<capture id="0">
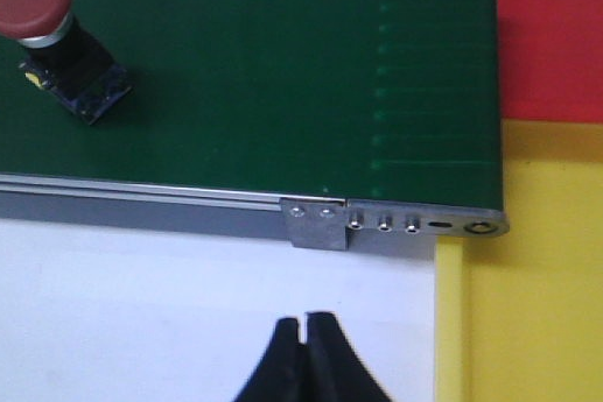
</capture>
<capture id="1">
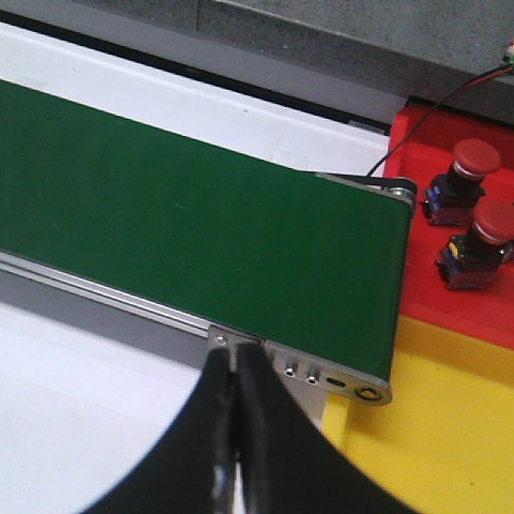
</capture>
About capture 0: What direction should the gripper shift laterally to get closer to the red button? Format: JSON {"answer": "left"}
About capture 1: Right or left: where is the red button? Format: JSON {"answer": "right"}
